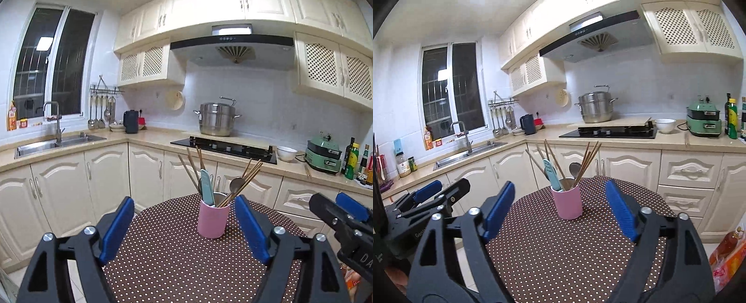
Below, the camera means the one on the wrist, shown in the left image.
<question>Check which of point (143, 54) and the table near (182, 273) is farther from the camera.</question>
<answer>Point (143, 54)</answer>
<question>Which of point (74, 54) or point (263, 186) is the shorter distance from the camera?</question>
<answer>Point (263, 186)</answer>
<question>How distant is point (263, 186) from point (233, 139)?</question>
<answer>42.8cm</answer>
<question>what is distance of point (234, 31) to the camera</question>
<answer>88.1cm</answer>
